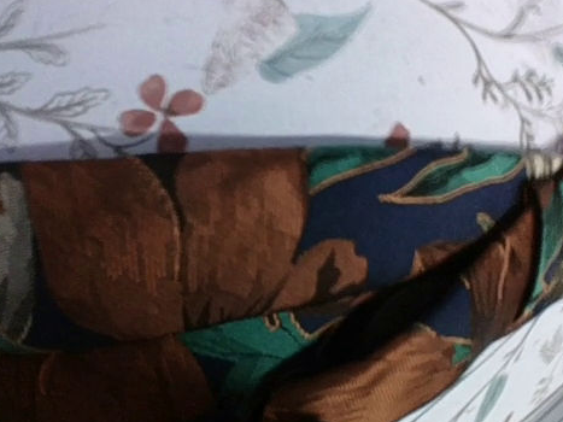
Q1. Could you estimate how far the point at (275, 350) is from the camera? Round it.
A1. The camera is 9 centimeters from the point at (275, 350).

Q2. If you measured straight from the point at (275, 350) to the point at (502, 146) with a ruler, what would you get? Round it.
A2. About 9 centimeters.

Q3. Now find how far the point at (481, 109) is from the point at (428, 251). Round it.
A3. About 4 centimeters apart.

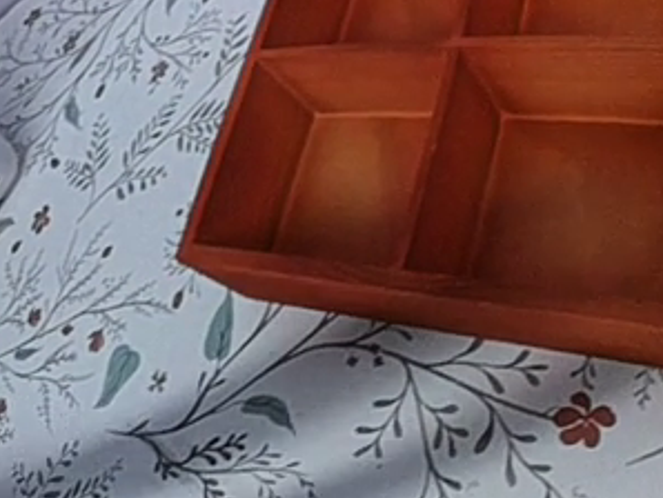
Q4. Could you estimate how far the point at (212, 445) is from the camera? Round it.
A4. The camera is 30 centimeters from the point at (212, 445).

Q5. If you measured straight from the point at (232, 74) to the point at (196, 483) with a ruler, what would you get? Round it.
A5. About 20 centimeters.

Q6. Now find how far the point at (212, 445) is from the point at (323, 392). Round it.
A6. About 5 centimeters apart.

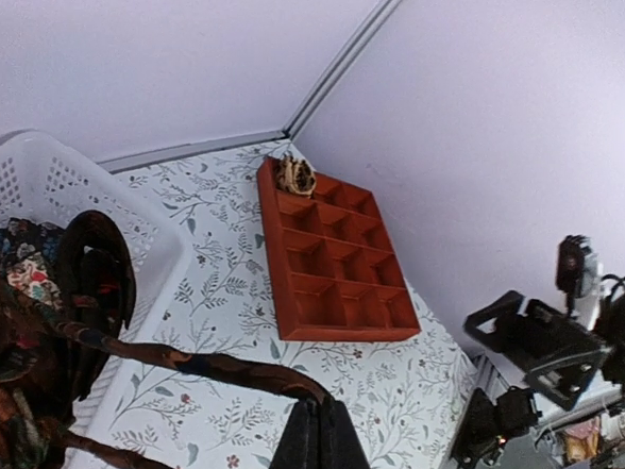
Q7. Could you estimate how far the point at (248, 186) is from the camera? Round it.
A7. The camera is 66 centimeters from the point at (248, 186).

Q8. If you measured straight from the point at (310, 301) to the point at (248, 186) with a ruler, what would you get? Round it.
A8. About 24 centimeters.

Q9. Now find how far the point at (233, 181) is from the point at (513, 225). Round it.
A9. About 56 centimeters apart.

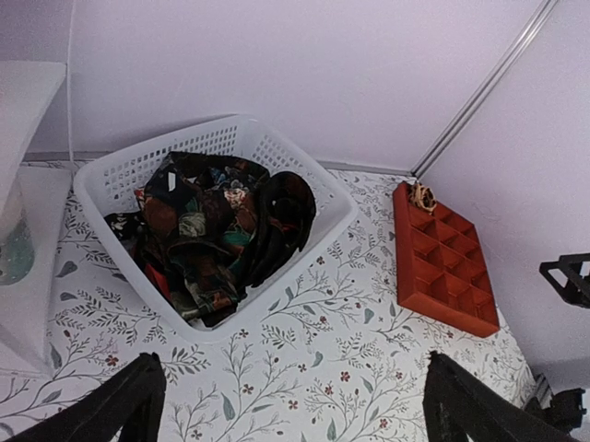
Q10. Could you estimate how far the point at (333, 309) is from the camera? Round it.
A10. The camera is 48 centimeters from the point at (333, 309).

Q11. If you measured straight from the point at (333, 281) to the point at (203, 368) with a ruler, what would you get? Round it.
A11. About 26 centimeters.

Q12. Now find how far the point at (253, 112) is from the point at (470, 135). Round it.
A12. About 64 centimeters apart.

